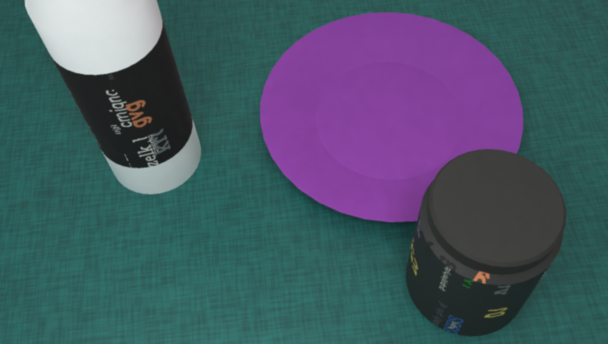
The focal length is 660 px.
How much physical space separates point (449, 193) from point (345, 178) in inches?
5.84

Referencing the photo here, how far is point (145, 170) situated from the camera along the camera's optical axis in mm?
511

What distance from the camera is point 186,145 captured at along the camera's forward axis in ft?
1.71

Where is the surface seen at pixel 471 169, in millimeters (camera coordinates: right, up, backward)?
(102, 2, -403)

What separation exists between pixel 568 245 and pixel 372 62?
230 millimetres

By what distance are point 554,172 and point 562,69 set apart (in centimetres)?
11.1

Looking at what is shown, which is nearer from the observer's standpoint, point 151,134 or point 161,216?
point 151,134

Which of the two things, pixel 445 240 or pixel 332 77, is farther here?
pixel 332 77

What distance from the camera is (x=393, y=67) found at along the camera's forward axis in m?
0.60

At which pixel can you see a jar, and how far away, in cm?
(483, 241), 37.7 cm

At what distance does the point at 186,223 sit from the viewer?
1.728ft

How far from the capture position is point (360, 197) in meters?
0.52

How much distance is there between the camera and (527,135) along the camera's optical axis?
1.833ft

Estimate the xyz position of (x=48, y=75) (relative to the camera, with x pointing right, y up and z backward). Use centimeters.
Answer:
(-23.7, 8.9, -61.4)

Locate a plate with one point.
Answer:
(384, 110)

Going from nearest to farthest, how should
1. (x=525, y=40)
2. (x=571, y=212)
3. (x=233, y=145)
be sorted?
(x=571, y=212) < (x=233, y=145) < (x=525, y=40)

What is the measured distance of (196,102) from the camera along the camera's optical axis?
59.1cm

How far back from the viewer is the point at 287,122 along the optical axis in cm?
55.9

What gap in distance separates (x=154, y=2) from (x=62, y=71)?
7.5 cm
